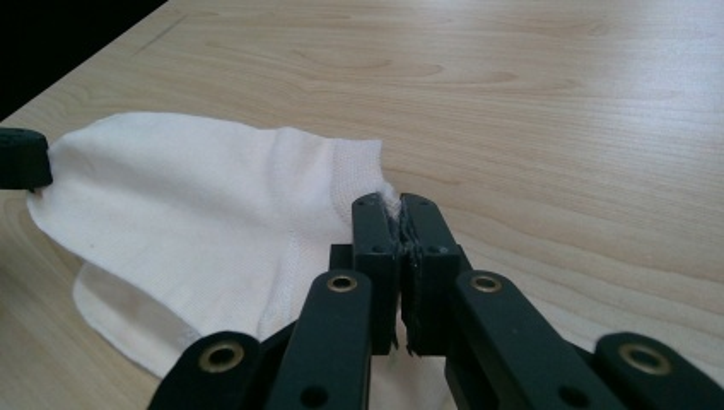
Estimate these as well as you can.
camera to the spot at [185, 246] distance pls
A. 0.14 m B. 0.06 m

A.

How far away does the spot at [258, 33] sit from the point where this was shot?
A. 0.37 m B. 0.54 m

A.

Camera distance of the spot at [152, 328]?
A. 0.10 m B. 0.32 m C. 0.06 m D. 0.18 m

D.

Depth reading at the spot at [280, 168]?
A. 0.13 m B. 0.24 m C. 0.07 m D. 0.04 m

A.

